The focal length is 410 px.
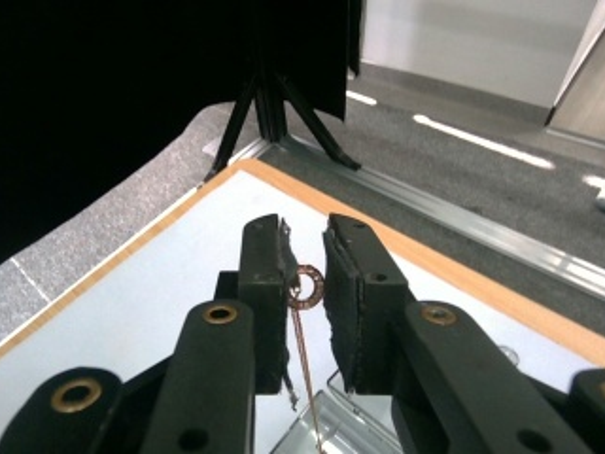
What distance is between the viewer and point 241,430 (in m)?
0.05

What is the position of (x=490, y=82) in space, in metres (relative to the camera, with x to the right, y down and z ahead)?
(0.682, -0.528, 1.549)

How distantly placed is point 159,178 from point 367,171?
2.572 feet

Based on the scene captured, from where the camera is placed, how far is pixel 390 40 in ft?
5.52

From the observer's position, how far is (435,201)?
1.33 meters

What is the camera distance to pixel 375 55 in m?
1.77

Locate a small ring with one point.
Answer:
(305, 286)

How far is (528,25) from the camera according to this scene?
135.8 cm

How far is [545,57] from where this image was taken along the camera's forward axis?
139.0cm

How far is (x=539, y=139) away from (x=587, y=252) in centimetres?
49.0

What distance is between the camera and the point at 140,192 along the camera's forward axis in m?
1.51

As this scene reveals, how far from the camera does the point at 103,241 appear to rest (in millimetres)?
1366

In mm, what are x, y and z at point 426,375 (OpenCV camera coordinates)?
(19, 22, 64)

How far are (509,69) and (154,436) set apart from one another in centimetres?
170.8

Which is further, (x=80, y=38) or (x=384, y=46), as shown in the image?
(x=384, y=46)

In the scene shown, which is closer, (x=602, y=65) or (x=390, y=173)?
(x=390, y=173)

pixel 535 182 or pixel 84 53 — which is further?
pixel 535 182

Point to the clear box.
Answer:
(324, 430)

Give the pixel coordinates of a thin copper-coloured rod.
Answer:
(303, 356)

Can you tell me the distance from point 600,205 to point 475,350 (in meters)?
1.48
